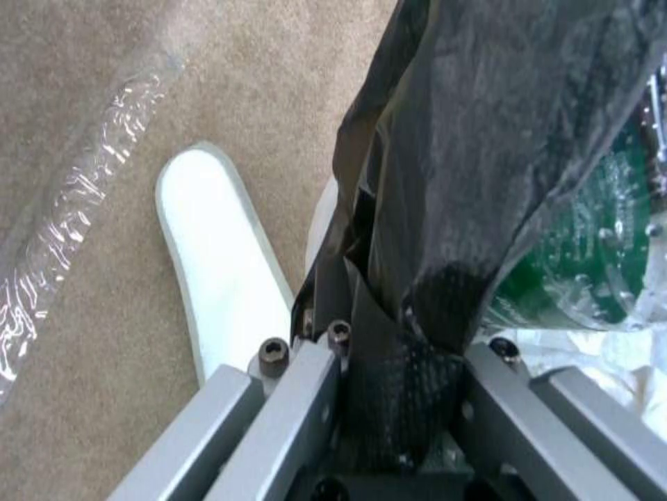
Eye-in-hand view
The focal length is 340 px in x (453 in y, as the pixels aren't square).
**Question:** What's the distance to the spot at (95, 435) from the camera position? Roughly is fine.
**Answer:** About 30 centimeters

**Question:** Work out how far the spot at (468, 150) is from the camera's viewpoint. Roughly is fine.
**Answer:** About 7 centimeters

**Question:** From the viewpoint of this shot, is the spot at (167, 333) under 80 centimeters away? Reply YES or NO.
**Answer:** YES

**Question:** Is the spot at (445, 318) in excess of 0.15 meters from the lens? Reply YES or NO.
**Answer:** NO

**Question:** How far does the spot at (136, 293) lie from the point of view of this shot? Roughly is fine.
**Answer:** About 33 centimeters

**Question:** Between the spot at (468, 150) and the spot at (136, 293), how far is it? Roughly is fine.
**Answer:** About 35 centimeters

